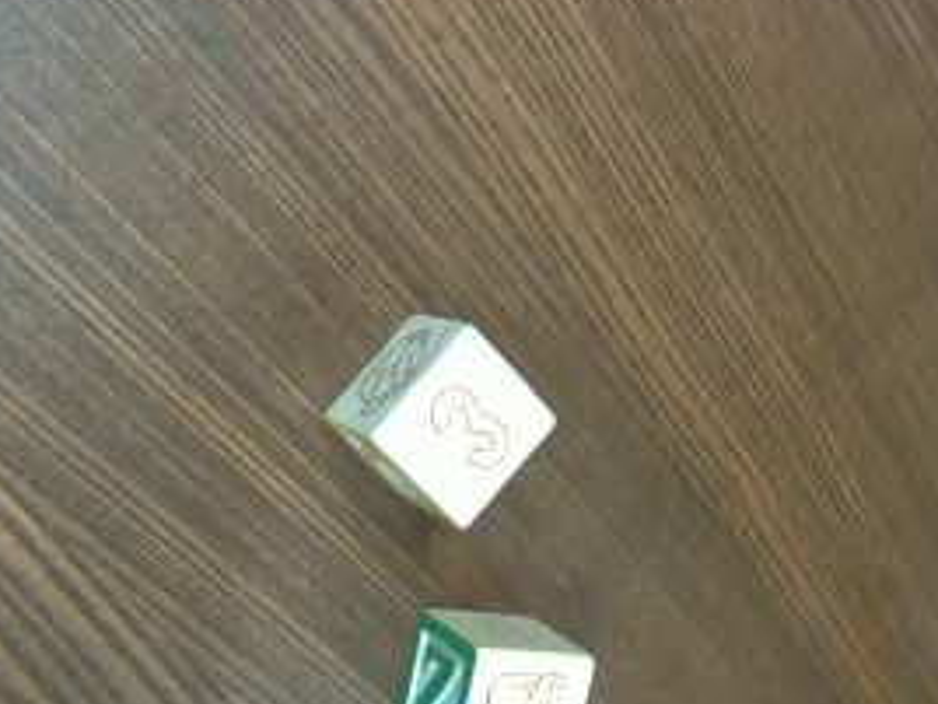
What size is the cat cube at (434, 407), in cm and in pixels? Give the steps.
Physical size ≈ 3.9 cm
Edge pixels: (378, 350), (506, 479)
Apparent size = √((506 − 378)² + (479 − 350)²) = 182 px
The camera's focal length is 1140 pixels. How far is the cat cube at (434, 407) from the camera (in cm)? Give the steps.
Distance = focal length × physical size ÷ apparent size = 1140 × 3.9 ÷ 182 = 24.4 cm
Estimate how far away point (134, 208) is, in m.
0.221
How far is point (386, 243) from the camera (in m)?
0.242
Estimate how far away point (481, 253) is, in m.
0.250
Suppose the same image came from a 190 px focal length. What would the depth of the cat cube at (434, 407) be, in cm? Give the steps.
Distance = focal length × physical size ÷ apparent size = 190 × 3.9 ÷ 182 = 4.1 cm
